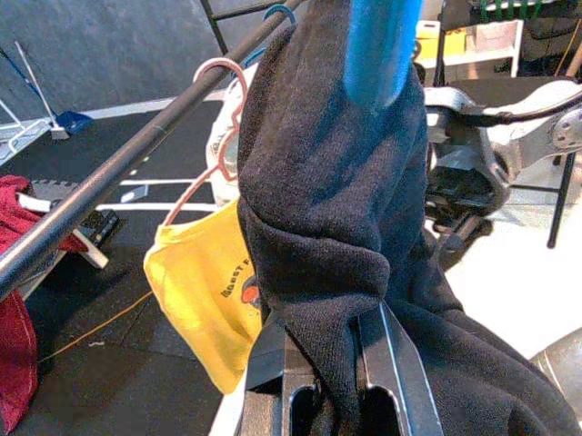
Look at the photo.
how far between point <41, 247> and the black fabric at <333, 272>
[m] It's about 0.229 m.
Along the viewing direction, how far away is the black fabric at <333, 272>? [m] Roughly 0.068 m from the viewpoint.
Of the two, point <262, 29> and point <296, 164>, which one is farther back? My answer is point <262, 29>.
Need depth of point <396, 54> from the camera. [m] It's roughly 0.064 m from the lens.
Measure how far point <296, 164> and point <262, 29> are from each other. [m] approx 0.502 m
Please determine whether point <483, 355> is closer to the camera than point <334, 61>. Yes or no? no
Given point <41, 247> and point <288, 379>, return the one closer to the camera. Point <288, 379>.
